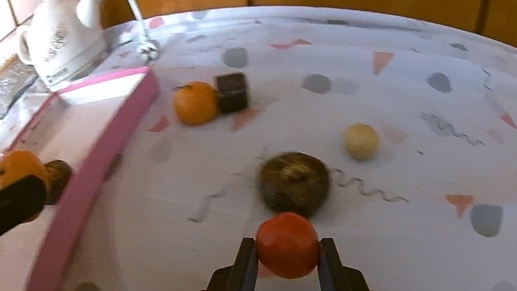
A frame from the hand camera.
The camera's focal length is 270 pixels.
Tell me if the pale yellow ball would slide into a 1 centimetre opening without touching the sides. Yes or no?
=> No
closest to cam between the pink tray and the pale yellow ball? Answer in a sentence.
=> Of the pink tray and the pale yellow ball, the lower depth value goes to the pale yellow ball.
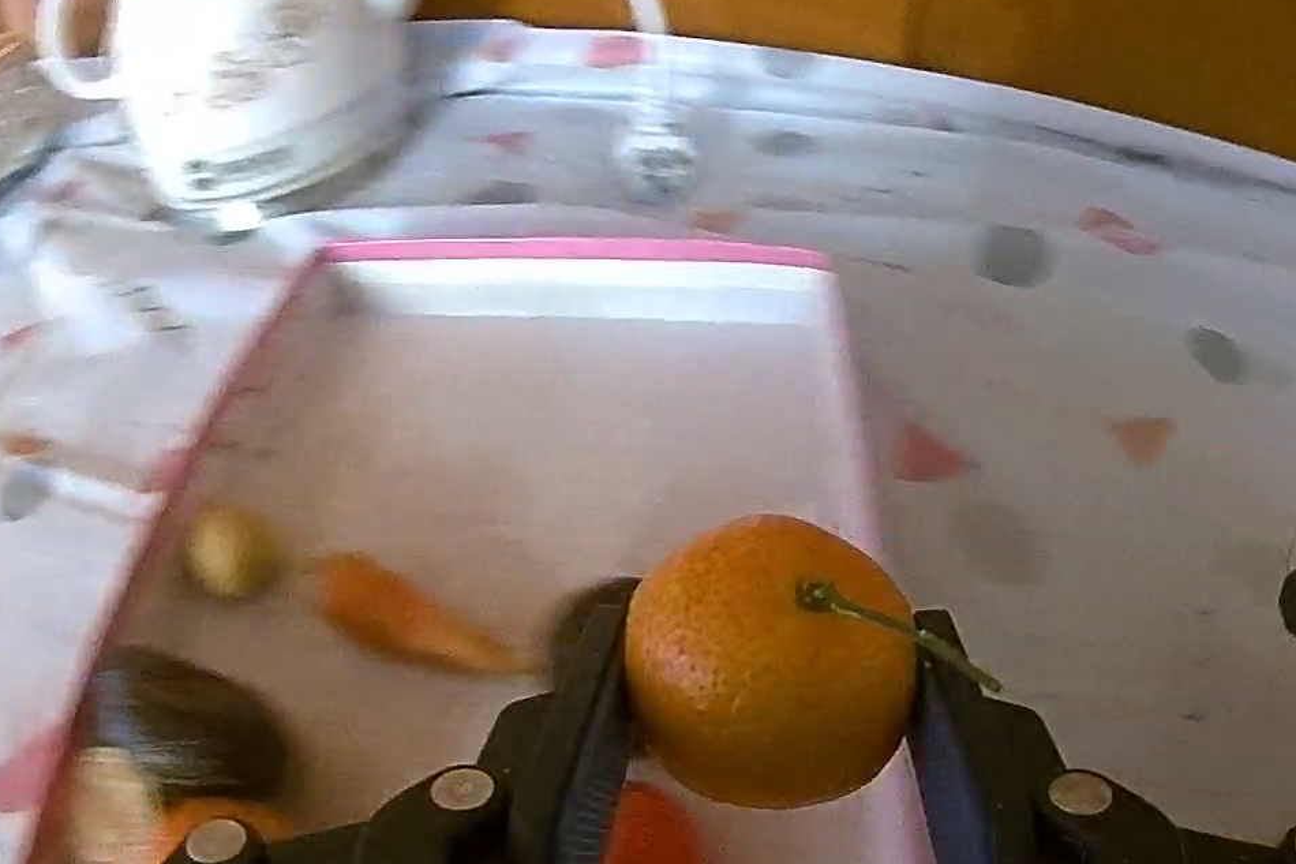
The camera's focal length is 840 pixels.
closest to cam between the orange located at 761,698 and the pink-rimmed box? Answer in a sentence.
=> Of the orange located at 761,698 and the pink-rimmed box, the lower depth value goes to the orange.
